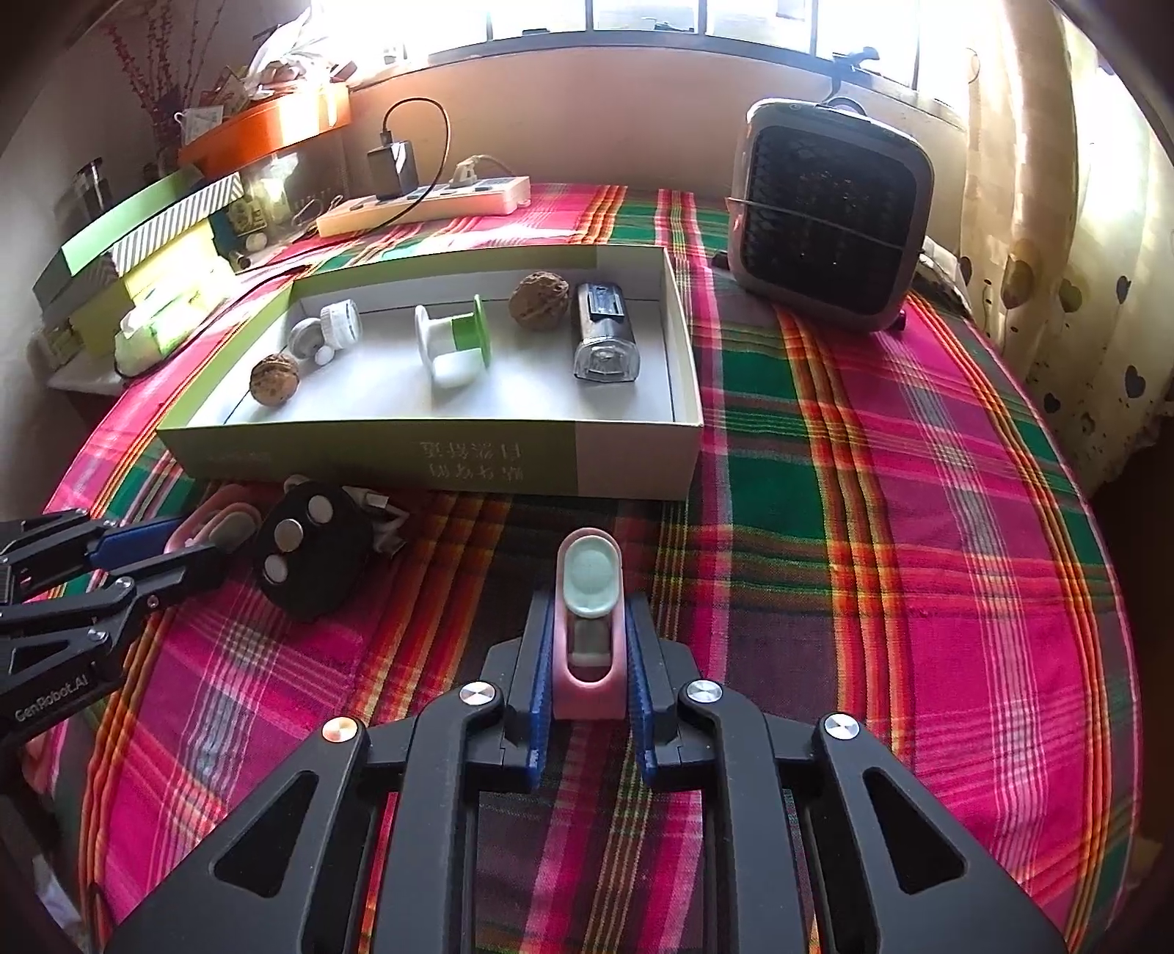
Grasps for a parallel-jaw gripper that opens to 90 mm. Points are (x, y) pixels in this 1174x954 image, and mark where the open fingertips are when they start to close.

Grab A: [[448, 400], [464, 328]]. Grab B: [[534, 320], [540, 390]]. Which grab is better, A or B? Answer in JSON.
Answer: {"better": "A", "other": "misses"}

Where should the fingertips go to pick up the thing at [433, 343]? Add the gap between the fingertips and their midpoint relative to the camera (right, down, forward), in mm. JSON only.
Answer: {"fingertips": [[402, 346], [525, 377]], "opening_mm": 76, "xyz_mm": [-58, -61, 197]}

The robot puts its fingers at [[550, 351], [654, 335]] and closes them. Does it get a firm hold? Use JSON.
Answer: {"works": true}

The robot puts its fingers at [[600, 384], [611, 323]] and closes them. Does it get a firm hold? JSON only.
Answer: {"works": false, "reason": "finger_hits_object"}

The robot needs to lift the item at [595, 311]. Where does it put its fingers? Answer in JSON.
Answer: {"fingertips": [[557, 340], [648, 338]]}

